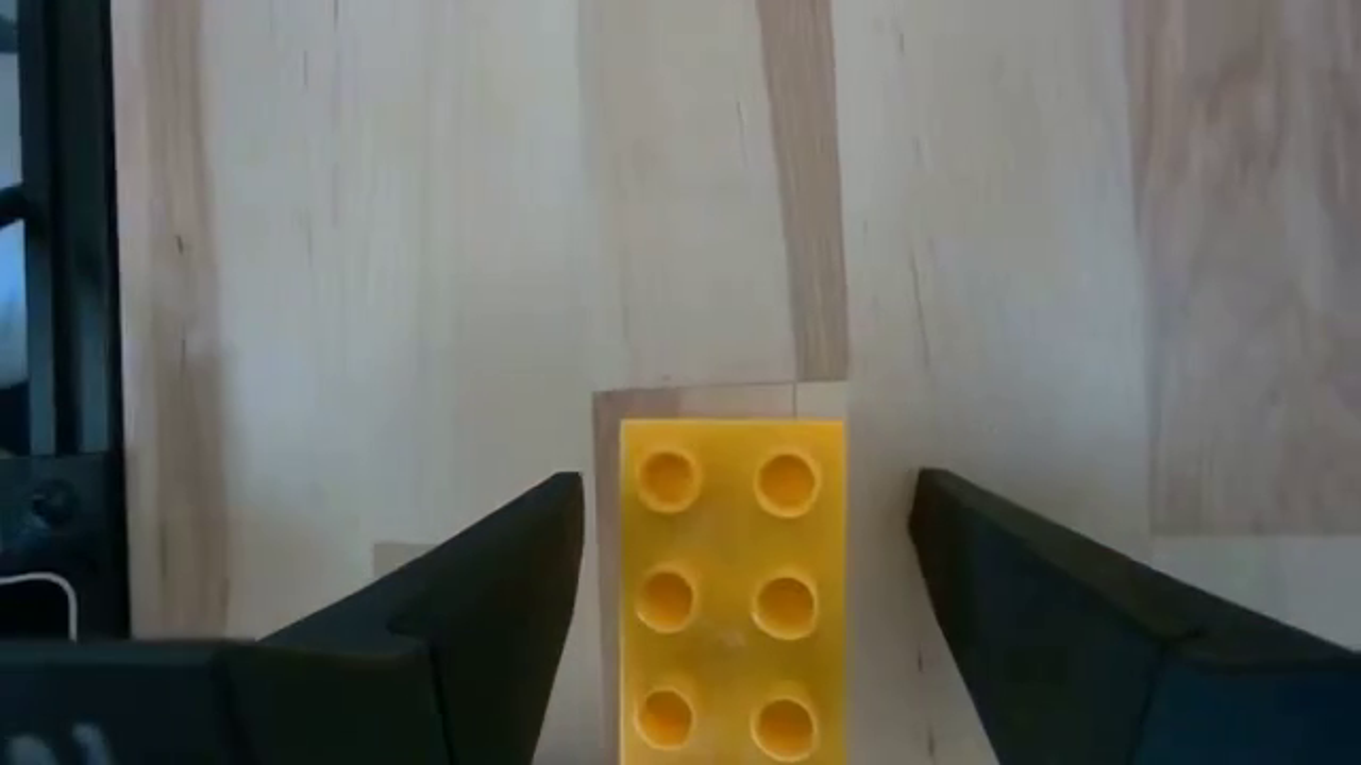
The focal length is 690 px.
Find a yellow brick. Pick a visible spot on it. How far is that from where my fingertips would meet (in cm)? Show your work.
Where the fingertips would meet: pixel (756, 502), depth ~ 10.9 cm
Yellow brick: pixel (734, 589), depth ~ 8.1 cm
Forward = object depth - fingertip depth = 8.1 - 10.9 = -2.8 cm
Right of the fingertips ~ -0.5 cm
Down from the fingertips ~ 0.6 cm
Straight-line distance = sqrt(forward**2 + right**2 + down**2) = sqrt((-2.8)**2 + (-0.5)**2 + 0.6**2) = 2.9 cm
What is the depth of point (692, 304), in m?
0.103
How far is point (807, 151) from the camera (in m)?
0.099
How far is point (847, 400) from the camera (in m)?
0.099
